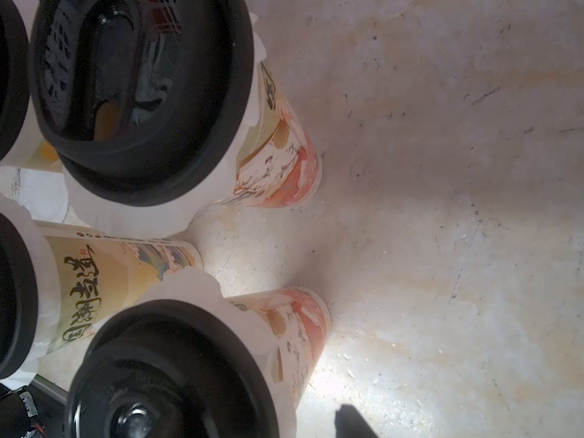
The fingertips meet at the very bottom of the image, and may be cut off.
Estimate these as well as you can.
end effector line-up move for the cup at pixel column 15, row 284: left: 5 inches, up: 0 inches
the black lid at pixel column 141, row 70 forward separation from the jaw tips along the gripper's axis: 2 inches
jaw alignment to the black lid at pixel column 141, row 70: left: 1 inch, up: 4 inches
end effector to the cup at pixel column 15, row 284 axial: 3 inches
